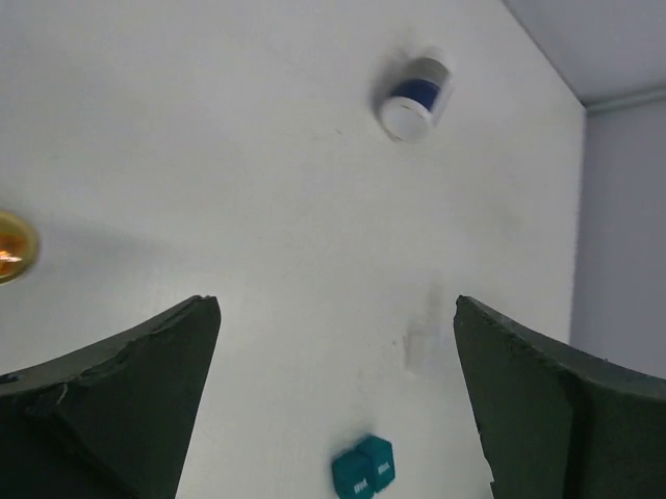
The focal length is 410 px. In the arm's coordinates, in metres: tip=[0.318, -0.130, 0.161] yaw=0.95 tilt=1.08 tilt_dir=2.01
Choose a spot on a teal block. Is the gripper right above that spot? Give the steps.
Teal block: pixel (352, 468)
Where the gripper would land: (179, 281)
Offset right in the image: about 0.139 m
Offset up in the image: about -0.162 m
Image right, in the arm's axes = (cos(yaw), sin(yaw)) = (cos(0.95), sin(0.95)) = (0.582, 0.813)
Image up, in the arm's axes = (-sin(yaw), cos(yaw)) = (-0.813, 0.582)
Move = offset right * image right + offset up * image up = 0.139 * (0.582, 0.813) + (-0.162) * (-0.813, 0.582) = (0.213, 0.019) m
Goal = tip + move = (0.318, -0.130) + (0.213, 0.019) = (0.531, -0.111) m
Length of the move = sqrt(0.213^2 + 0.019^2) = 0.214 m
Lined up (within 0.02 m)? 0.214 >= 0.02, so no
